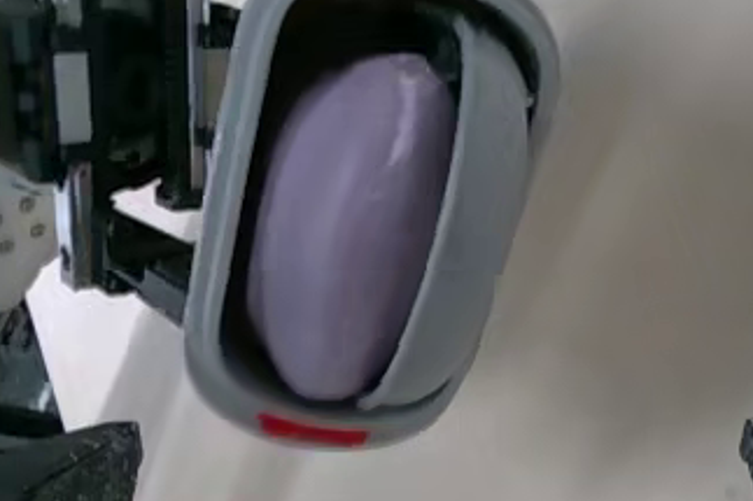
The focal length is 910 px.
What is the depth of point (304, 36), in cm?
12.5
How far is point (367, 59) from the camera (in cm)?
12.3
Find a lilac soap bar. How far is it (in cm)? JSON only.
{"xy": [341, 241], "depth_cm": 11.8}
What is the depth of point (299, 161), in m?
0.123
